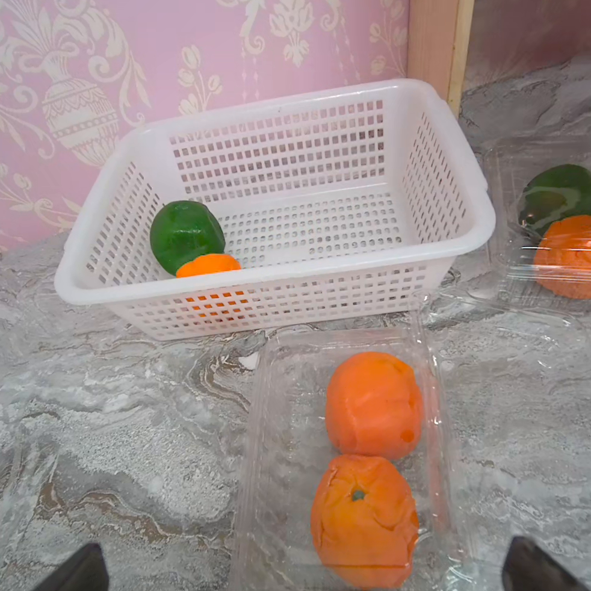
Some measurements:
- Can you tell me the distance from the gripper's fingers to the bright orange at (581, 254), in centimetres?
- ~34 cm
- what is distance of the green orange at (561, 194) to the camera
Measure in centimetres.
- ~38 cm
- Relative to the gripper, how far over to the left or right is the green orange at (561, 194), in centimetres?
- right: 24 cm
